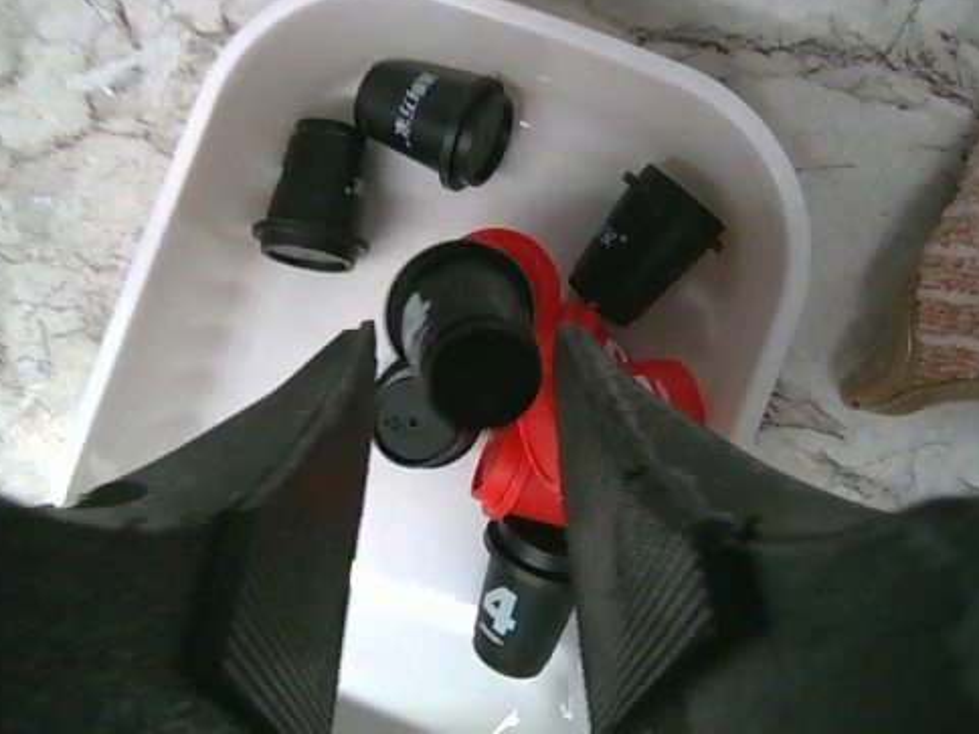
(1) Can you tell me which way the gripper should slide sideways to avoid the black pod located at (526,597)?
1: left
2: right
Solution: 1
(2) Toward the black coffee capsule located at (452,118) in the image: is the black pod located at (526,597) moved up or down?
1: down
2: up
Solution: 2
